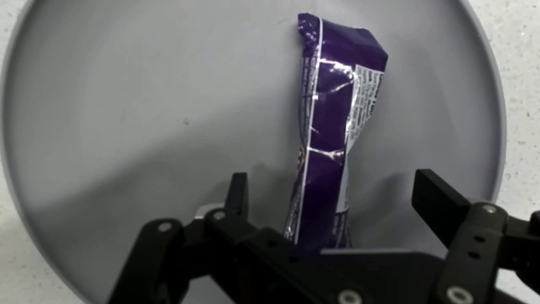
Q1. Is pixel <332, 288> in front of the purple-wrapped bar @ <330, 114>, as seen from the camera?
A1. yes

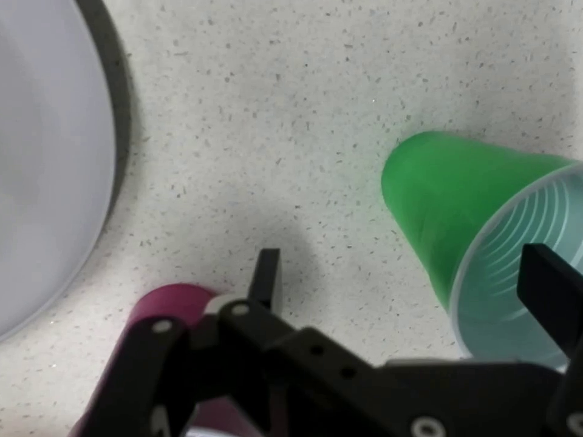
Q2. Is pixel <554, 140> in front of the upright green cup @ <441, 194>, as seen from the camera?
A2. no

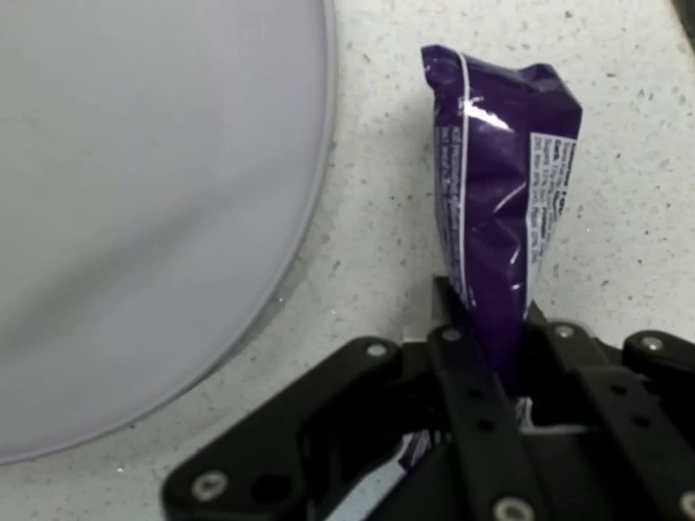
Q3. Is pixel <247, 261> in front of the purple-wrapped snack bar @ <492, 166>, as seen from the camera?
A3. no

